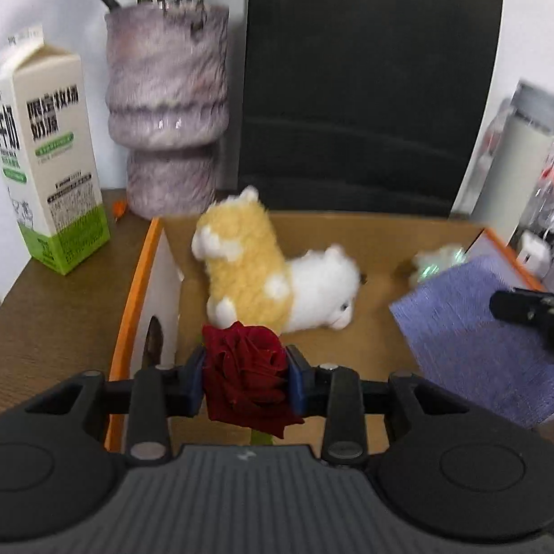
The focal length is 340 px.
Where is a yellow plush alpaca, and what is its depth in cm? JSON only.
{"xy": [245, 265], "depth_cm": 22.0}
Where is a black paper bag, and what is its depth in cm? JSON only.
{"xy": [365, 103], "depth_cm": 28.2}
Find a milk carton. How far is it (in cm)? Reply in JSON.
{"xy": [44, 157], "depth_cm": 23.0}
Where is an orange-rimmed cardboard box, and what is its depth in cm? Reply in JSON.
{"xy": [135, 293], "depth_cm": 19.2}
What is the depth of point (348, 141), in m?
0.308
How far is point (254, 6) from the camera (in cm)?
23.0
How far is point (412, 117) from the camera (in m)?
0.282
